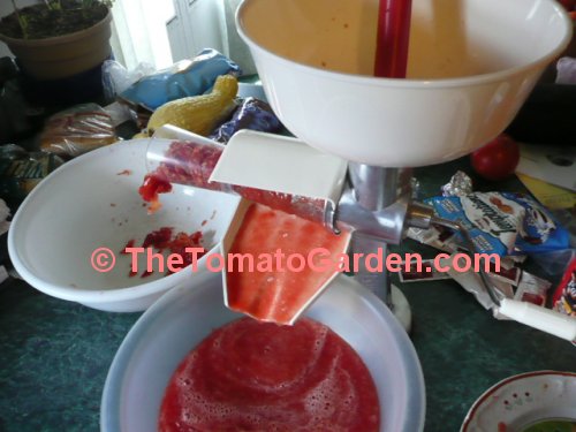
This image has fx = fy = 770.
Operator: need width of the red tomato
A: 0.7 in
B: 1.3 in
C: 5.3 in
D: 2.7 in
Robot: D
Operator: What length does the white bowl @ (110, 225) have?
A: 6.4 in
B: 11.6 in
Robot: B
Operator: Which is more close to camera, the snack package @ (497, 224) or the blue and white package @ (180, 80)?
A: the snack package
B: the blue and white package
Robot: A
